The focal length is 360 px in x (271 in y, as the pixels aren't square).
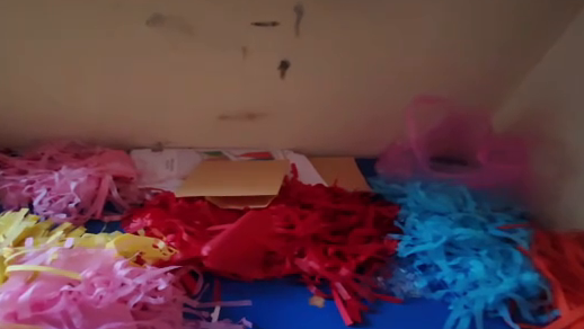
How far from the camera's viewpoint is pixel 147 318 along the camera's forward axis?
0.33 meters

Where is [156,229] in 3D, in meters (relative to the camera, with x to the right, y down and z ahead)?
(-0.181, 0.113, 0.448)

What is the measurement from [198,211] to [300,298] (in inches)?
8.25

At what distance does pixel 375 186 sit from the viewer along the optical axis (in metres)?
0.66

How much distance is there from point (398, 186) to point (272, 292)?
32.3 cm

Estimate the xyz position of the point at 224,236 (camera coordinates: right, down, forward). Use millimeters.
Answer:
(-86, 119, 435)

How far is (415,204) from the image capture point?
55.7 cm

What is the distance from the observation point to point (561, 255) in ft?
1.73

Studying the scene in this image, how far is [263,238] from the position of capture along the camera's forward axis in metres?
0.46

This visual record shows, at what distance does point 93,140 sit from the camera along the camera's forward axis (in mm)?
669

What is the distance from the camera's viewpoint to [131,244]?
383 mm

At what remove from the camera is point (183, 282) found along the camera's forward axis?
0.40m

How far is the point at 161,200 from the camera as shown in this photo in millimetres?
523

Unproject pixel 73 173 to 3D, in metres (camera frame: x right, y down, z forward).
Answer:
(-0.328, 0.014, 0.510)

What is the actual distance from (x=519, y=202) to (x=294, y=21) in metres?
0.54
